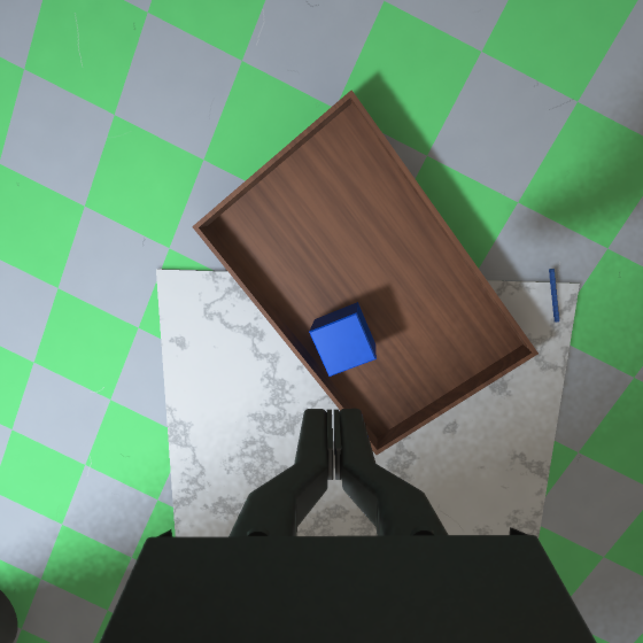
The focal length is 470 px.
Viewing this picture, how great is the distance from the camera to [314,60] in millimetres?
259

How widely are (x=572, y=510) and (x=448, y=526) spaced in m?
0.08

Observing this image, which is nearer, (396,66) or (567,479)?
(396,66)

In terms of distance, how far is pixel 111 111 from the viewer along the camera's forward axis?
10.90 inches

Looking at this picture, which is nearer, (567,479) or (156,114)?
(156,114)

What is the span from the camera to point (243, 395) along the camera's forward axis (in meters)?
0.31

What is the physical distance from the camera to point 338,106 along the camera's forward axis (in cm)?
24.4

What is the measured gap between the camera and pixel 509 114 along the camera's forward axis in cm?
25.7

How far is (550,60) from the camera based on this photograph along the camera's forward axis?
24.9 cm

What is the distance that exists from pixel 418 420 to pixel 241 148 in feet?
0.64

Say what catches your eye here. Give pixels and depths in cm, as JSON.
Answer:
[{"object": "tray", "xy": [374, 256], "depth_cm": 27.8}, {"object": "cube", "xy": [343, 339], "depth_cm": 26.3}]

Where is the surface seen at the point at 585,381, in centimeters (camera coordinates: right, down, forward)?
(16.2, 3.7, 29.1)

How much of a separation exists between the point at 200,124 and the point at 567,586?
1.274 feet

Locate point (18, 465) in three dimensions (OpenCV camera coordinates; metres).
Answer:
(-0.223, 0.106, 0.347)

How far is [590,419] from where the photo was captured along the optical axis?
296 millimetres

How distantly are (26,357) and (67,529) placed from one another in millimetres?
138

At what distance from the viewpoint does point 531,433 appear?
0.30m

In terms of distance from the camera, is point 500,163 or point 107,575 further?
point 107,575
